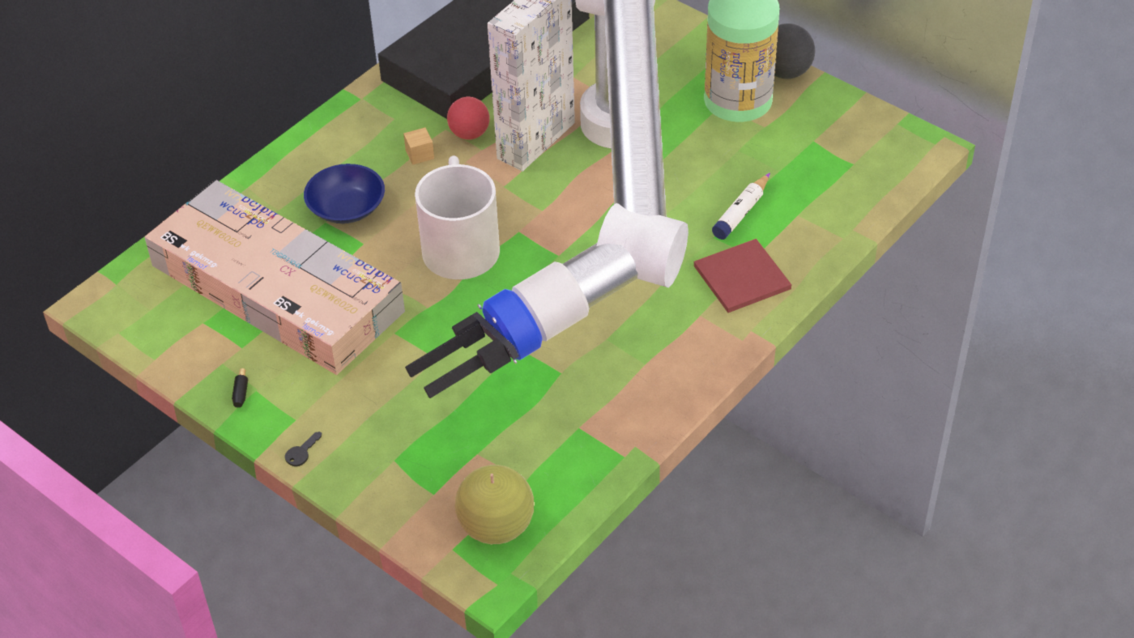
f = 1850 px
(1) Answer this for the image: the tile at (742, 275) closer to the camera than the spot at pixel (778, 367)? Return a boolean.
Solution: True
(2) From where this photo was taken, how far away is the bowl at (344, 193)? I need it in feet. Roughly is fine. Reply in plain English.
Solution: Measured from the camera, the bowl at (344, 193) is 6 feet away.
(3) Looking at this photo, would you say the box at (276, 275) is nearer to the camera than the spot at pixel (660, 496)? Return a boolean.
Solution: True
(4) What's the z-distance of the spot at pixel (254, 248) from the camera? I need it in feet. Roughly is fine. Reply in plain English.
Solution: The spot at pixel (254, 248) is at a depth of 6 feet.
